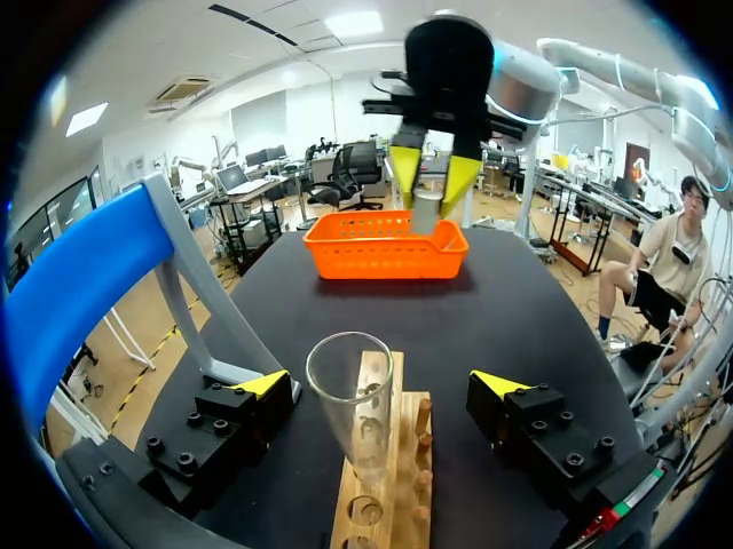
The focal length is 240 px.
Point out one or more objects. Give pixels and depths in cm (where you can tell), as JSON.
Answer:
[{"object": "pale stopper", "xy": [426, 213], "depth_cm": 14.5}, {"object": "clear test tube", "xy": [349, 400]}, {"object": "orange basket", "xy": [384, 247], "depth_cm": 40.1}, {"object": "wooden rack", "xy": [384, 482]}]

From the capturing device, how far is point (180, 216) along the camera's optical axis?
145 millimetres

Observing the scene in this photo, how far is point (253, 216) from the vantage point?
2569 mm

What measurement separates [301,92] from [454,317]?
227.83 inches

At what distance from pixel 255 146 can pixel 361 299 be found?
246.18 inches

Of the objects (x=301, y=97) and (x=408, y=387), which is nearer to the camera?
(x=408, y=387)

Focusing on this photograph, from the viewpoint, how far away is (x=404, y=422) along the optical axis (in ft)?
0.711

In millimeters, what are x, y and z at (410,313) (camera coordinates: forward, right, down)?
(372, 50, 43)

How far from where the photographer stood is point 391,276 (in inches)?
17.47

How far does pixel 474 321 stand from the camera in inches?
13.64

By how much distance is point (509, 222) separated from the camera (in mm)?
2370

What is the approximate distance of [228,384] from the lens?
266mm

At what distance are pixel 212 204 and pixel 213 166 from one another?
1.430 m

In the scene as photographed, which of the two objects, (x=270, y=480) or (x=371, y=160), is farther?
(x=371, y=160)

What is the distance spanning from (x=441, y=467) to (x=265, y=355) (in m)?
0.212

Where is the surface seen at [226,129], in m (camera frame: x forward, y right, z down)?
(4.299, -3.863, -3.970)

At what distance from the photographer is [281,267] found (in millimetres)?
515

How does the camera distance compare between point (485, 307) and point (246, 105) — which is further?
point (246, 105)
